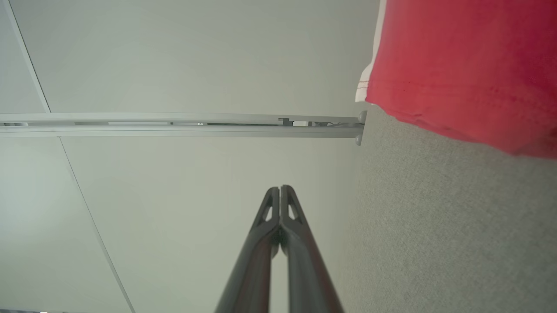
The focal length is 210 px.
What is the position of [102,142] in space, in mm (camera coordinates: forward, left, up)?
(609, 502, 40)

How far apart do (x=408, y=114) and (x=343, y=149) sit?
1.922 ft

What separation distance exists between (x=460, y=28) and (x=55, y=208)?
0.998 m

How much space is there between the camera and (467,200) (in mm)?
149

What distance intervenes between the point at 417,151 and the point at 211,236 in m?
0.742

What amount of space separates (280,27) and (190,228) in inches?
27.53

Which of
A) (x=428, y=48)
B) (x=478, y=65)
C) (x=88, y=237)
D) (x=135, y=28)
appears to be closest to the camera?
(x=478, y=65)

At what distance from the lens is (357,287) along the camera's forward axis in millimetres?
361

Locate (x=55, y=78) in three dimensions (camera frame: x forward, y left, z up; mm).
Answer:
(548, 592, 208)

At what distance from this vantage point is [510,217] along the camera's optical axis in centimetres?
11.9

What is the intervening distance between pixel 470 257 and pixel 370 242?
17.7 cm

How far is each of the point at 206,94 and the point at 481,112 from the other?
613 millimetres

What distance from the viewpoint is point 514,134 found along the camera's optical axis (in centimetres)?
7.5

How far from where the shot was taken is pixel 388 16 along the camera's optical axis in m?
0.154

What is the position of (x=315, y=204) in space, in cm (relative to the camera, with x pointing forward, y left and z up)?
(78.0, -13.9, -17.6)

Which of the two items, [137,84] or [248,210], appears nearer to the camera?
[137,84]

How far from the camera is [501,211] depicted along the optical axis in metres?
0.124

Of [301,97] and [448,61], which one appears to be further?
[301,97]

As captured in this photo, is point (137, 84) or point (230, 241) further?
point (230, 241)

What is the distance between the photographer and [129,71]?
22.20 inches

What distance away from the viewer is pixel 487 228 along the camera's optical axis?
0.435ft

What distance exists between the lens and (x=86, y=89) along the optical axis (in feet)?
1.870

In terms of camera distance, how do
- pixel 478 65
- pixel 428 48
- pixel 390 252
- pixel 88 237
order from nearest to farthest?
pixel 478 65, pixel 428 48, pixel 390 252, pixel 88 237
